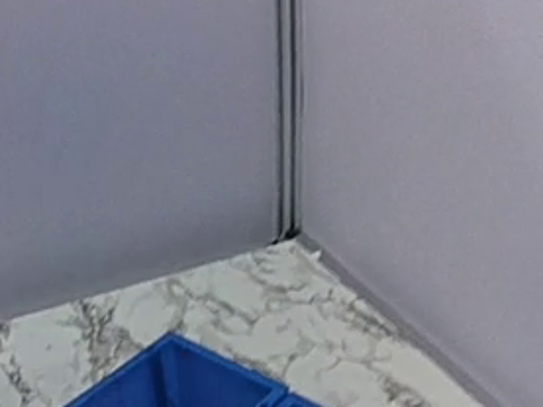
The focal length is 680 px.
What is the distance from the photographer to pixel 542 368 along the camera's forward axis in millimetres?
692

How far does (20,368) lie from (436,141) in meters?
0.58

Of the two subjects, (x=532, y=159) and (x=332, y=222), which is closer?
(x=532, y=159)

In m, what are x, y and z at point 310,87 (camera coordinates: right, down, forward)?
(0.060, -0.175, 1.008)

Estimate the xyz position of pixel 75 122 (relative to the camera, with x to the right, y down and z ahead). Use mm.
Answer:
(-269, -114, 902)

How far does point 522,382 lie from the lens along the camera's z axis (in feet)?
2.38

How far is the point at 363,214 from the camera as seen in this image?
0.96 m

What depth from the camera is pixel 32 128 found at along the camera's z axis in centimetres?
87.2

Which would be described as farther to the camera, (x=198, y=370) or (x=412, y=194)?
(x=412, y=194)

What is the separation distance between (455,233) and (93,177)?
1.662 ft

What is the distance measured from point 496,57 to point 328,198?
16.56 inches

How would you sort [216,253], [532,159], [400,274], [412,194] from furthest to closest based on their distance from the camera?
[216,253], [400,274], [412,194], [532,159]

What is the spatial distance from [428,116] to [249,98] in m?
0.33

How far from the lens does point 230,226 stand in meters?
1.10

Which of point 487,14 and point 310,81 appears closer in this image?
point 487,14

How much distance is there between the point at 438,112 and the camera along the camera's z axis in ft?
2.53

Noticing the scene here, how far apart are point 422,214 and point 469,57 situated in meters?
0.22

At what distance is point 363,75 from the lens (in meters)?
0.88

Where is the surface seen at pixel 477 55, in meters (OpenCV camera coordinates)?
(0.221, -0.157, 0.691)

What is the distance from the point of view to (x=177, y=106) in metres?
0.97

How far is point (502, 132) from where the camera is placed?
68.5 cm

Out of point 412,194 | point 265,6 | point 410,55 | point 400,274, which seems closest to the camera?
point 410,55

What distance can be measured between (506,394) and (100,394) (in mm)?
464
